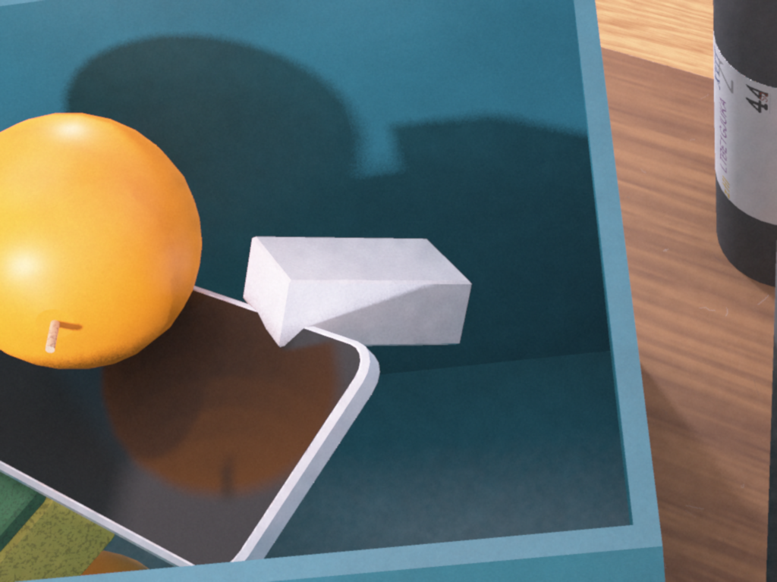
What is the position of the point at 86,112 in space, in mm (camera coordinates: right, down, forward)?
(-95, -56, 548)

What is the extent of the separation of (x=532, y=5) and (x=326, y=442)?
15.0 centimetres

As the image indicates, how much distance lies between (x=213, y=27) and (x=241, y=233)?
3.96 inches

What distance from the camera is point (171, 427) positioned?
0.49 meters

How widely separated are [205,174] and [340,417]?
0.15 meters

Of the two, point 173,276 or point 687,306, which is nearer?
point 173,276

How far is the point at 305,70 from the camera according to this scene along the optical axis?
21.04 inches

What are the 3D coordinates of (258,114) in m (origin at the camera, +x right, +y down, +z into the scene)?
(-0.041, -0.056, 0.551)

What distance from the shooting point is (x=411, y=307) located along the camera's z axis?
1.616 feet

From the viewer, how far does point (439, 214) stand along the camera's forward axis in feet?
1.95

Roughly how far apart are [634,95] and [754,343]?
0.14m

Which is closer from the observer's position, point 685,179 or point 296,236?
point 296,236

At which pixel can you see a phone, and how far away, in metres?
(188, 430), 0.483 metres

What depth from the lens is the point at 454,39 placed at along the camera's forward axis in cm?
52.5

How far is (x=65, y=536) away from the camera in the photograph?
0.53 meters

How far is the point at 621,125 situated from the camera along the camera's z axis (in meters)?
0.73

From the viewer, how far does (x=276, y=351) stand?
48.2cm

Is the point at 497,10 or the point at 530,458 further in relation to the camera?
the point at 530,458
